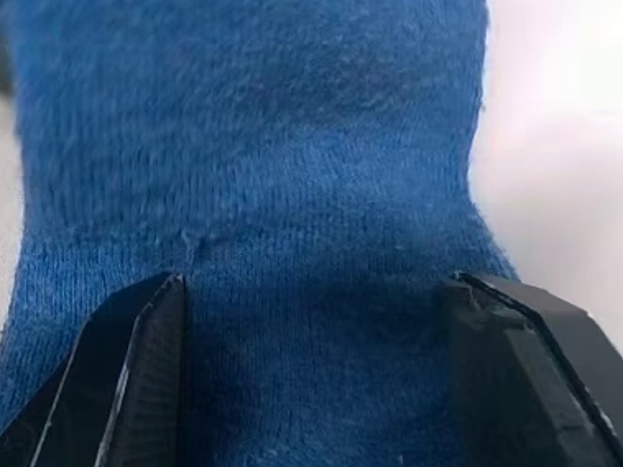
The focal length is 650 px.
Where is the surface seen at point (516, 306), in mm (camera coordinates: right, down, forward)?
(25, 9, 82)

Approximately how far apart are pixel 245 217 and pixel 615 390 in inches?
2.23

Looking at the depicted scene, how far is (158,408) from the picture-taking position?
0.077 meters

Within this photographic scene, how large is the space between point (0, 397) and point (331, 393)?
47mm

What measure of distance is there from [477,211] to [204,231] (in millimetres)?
47

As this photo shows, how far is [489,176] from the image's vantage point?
0.388 feet

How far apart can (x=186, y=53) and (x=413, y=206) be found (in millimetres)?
44

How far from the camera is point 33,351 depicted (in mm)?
90

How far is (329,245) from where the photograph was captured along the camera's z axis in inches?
4.03

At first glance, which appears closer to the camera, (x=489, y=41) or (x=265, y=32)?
(x=265, y=32)

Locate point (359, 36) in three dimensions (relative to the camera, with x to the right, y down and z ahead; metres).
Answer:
(0.008, -0.033, 0.109)

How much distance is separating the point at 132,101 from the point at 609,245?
85mm

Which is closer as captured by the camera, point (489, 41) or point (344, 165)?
point (344, 165)

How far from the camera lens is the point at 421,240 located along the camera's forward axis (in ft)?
0.344

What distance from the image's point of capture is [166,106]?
0.329 ft

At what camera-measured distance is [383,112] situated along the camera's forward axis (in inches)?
4.36

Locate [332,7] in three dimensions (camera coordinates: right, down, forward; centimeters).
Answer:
(0.3, -3.8, 10.9)

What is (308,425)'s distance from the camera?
92 mm

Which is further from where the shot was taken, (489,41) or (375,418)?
(489,41)

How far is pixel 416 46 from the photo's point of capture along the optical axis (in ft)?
0.376

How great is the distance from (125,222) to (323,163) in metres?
0.033
